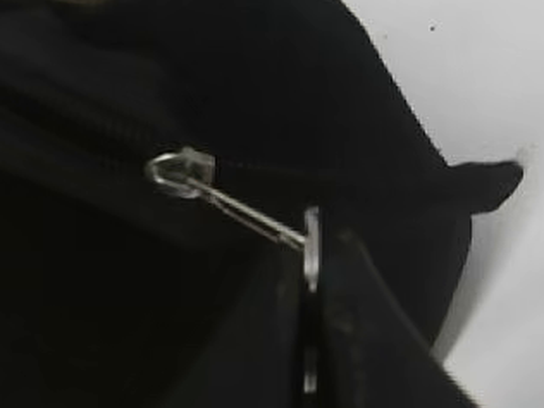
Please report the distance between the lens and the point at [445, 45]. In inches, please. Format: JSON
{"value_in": 13.2}

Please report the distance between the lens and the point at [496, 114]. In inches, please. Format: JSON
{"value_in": 12.6}

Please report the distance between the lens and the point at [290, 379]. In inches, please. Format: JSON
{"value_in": 3.4}

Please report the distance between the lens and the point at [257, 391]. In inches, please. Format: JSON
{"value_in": 3.3}

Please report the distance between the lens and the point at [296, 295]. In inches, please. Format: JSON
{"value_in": 4.0}

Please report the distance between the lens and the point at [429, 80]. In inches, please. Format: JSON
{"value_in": 13.1}

